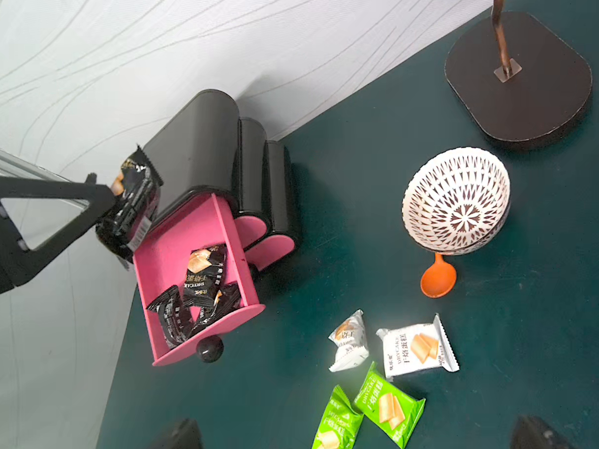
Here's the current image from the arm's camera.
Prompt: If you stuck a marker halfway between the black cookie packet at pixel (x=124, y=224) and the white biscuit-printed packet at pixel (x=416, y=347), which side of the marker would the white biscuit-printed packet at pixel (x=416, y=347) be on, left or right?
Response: right

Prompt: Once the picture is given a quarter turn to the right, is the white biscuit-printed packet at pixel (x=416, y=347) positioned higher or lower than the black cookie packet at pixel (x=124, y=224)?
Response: lower

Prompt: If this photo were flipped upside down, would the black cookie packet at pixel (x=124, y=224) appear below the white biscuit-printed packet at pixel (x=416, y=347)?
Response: yes

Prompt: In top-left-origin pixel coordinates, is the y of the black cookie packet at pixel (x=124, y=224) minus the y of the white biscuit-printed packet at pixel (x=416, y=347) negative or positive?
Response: negative

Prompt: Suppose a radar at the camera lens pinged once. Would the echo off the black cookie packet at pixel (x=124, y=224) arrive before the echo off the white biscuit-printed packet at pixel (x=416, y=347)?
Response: yes

